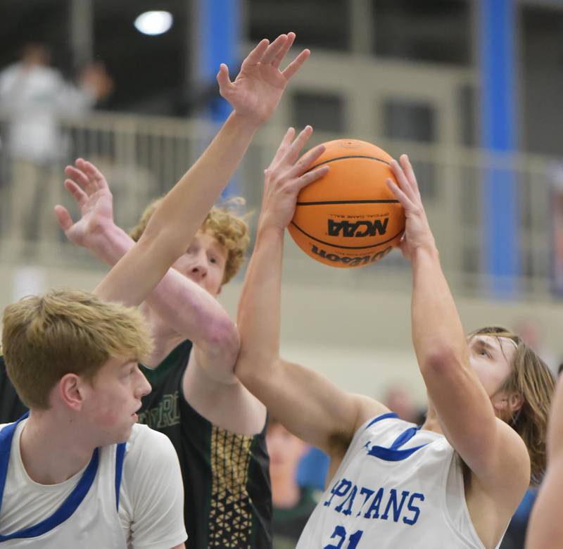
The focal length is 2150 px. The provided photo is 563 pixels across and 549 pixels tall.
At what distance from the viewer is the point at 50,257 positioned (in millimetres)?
20585

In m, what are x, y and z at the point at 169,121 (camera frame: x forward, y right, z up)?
(23.92, -1.24, 1.70)

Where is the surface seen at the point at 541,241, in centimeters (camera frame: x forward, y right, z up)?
(2511, 303, 38)

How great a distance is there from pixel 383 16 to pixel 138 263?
21.6 m

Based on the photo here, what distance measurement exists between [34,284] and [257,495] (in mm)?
12652

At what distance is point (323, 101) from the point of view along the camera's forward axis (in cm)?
2759

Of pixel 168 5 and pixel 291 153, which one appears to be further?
pixel 168 5

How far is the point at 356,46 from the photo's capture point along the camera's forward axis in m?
27.6

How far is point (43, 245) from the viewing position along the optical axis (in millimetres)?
20556

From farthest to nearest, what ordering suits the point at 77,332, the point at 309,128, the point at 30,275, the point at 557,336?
the point at 557,336 → the point at 30,275 → the point at 309,128 → the point at 77,332

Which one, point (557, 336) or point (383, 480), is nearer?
point (383, 480)

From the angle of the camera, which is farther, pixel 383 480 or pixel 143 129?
pixel 143 129

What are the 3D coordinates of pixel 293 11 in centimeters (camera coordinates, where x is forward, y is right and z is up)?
(2700, 15, 330)

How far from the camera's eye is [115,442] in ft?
19.4

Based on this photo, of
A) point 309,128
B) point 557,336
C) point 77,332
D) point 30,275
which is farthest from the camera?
point 557,336

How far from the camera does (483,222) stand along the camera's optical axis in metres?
25.2

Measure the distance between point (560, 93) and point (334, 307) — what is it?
8.10 meters

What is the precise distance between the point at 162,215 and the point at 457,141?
21.7 meters

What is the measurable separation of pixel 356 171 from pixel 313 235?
249mm

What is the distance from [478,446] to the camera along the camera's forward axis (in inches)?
240

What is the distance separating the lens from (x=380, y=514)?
633 cm

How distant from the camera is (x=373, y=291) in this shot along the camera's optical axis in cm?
2291

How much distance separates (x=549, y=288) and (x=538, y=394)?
17508 mm
